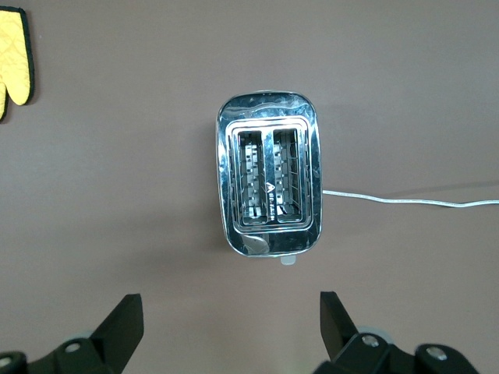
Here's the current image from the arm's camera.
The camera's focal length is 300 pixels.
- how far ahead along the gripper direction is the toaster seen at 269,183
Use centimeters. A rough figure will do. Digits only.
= 29
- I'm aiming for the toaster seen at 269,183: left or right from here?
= right
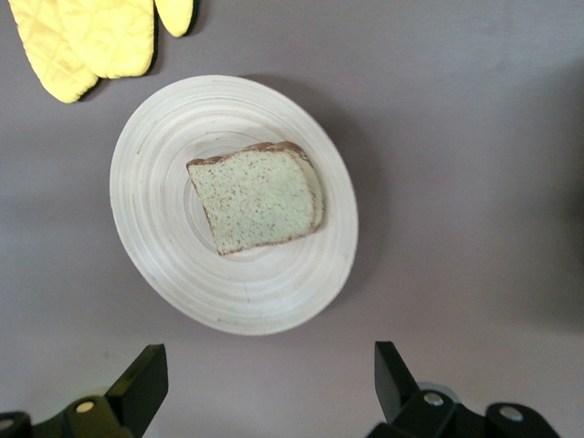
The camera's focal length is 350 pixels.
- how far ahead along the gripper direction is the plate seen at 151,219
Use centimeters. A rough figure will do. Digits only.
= 28
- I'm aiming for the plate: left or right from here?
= left
